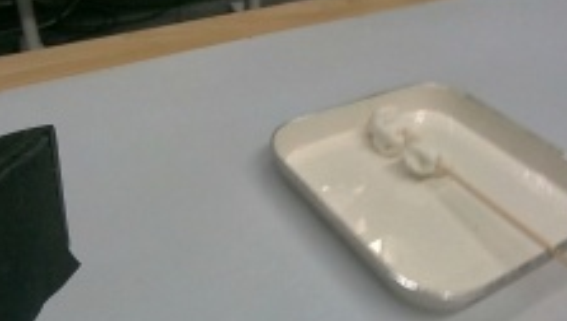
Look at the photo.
Q: What's the distance to the surface at (413, 14) from the camera position (metres)? Leave out the unit.
A: 0.529
Q: What distance is the surface at (519, 103) from the camera at (metres)? Leave out the unit.
A: 0.403
Q: In the actual world, the surface at (377, 197) is how far from the surface at (413, 14) (metres)? Leave out the unit.
A: 0.282
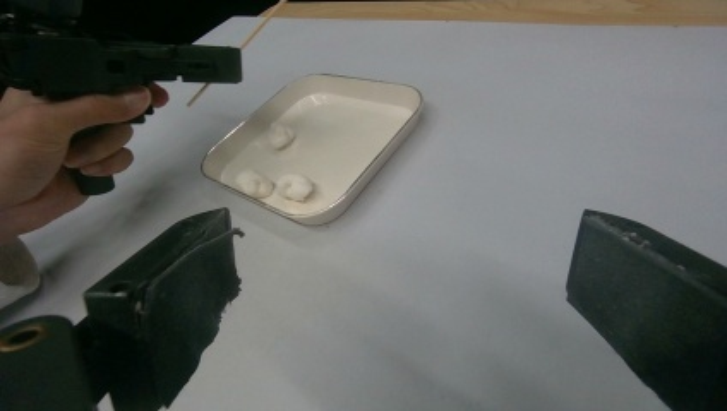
Q: What's the distance to the surface at (518, 173) from the camera position (metres)? Leave out the unit.
A: 0.238
Q: What distance is the surface at (84, 232) from the camera at (metres)? Leave out the unit.
A: 0.323
Q: In the actual world, the surface at (621, 166) is how far from the surface at (518, 173) (metres)? Leave out the unit.
A: 0.057
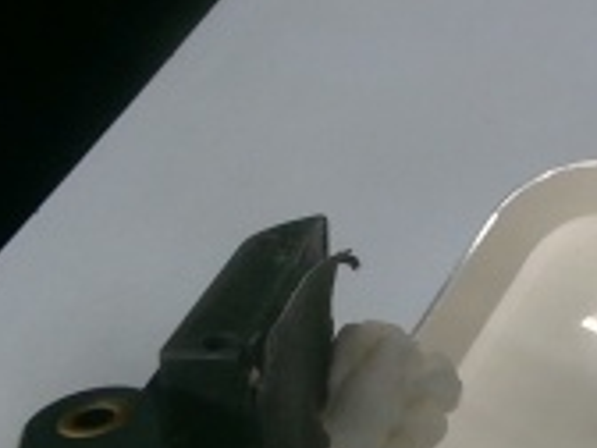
Q: What's the distance to the surface at (481, 172) from the camera position (metres)? Leave out the unit.
A: 0.278
Q: What distance is the surface at (51, 332) from the camera at (metres)? Leave out the unit.
A: 0.393
Q: In the actual world, the surface at (33, 336) is how far from the surface at (108, 247) (metres)? Leave out the unit.
A: 0.054
